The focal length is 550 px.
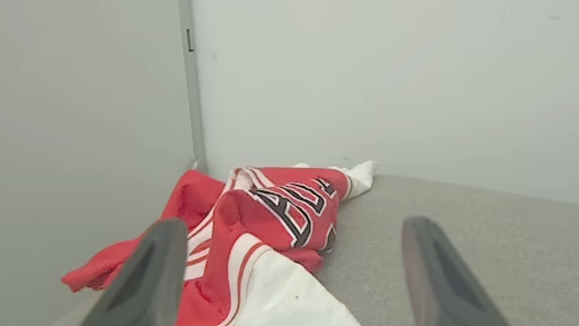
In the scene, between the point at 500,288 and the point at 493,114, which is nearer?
the point at 500,288

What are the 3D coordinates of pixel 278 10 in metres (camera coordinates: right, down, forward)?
(-0.016, -0.226, 0.828)

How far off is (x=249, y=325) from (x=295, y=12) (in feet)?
1.960

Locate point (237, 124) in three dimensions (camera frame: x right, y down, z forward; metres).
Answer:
(-0.087, -0.064, 0.930)

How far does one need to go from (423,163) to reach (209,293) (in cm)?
51.4

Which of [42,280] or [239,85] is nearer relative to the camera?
[42,280]

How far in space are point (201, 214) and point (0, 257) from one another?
318 mm

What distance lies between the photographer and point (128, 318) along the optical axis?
0.080 m

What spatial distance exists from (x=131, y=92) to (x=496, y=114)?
0.513 m

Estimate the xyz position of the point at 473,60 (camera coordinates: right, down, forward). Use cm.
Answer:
(24.4, -13.5, 72.1)

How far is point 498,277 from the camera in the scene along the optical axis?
0.385 meters

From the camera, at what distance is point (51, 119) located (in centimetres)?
69.1

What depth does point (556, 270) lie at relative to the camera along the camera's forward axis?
391 mm

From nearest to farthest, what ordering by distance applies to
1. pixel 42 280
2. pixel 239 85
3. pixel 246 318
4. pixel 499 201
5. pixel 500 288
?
pixel 246 318 < pixel 500 288 < pixel 499 201 < pixel 42 280 < pixel 239 85

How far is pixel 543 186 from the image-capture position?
28.47 inches

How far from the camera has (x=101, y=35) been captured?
74.5cm

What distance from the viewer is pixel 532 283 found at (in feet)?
1.238

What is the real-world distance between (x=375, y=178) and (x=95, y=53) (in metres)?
0.410

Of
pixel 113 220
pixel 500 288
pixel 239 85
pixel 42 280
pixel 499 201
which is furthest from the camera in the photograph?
pixel 239 85

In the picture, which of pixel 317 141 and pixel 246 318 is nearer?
pixel 246 318

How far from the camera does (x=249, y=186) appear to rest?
1.608 ft

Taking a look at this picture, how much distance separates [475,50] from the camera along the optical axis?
716 mm

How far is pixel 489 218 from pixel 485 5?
1.098 feet
